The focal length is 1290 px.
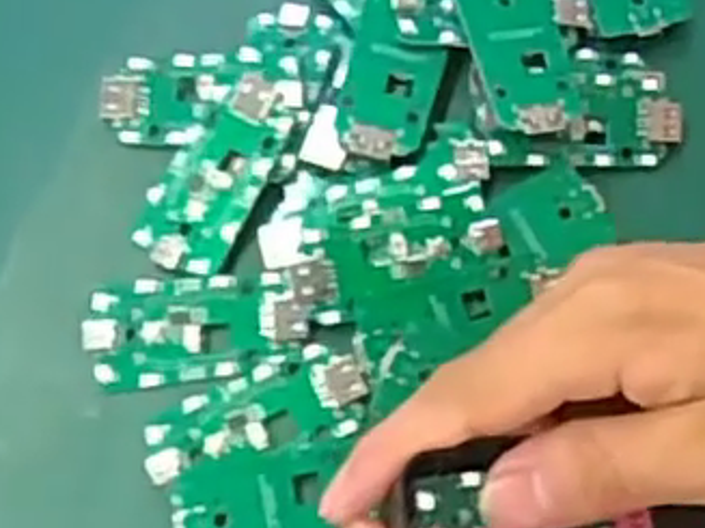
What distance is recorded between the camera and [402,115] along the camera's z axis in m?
0.408

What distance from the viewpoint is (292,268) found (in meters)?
0.395

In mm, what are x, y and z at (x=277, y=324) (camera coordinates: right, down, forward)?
(-22, 18, 395)

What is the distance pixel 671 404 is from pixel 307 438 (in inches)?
4.80

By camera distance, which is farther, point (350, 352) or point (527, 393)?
point (350, 352)

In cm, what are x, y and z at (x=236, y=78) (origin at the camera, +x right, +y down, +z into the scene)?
(-3.7, -6.0, 41.7)

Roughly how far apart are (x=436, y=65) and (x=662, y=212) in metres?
0.088

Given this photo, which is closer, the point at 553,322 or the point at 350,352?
the point at 553,322

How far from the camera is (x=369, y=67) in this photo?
0.413 meters

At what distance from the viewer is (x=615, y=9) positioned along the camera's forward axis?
0.422 meters

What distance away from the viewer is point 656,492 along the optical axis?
30.2 centimetres

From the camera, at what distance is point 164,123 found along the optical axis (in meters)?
0.420

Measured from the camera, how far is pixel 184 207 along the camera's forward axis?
0.409 metres

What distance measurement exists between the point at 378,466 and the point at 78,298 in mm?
133

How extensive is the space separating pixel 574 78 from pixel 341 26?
79 millimetres

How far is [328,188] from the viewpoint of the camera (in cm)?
40.5

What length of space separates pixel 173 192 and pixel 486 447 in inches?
5.84

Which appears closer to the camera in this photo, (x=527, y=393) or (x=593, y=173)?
(x=527, y=393)

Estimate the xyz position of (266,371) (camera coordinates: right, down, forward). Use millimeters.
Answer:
(-25, 31, 393)

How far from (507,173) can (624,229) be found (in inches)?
1.64

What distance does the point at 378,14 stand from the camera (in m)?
0.420
